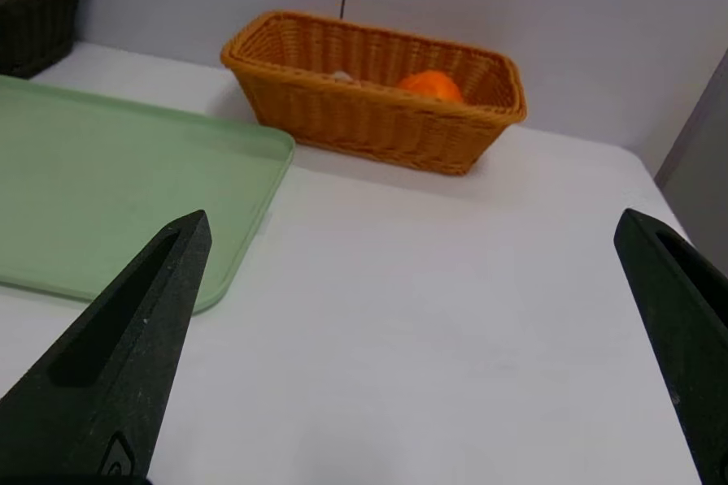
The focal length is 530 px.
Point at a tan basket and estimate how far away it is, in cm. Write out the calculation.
Location: (363, 119)
Edge pixels: (223, 63), (516, 121)
Apparent size = √((516 - 223)² + (121 - 63)²) = 299 px
Physical size ≈ 26.5 cm
Depth = focal length × physical size / apparent size = 530 × 26.5 / 299 = 47.0 cm
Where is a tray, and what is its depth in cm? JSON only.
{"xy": [15, 179], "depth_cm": 42.7}
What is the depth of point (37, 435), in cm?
6.4
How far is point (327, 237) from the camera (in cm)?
43.4
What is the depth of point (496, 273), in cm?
43.2
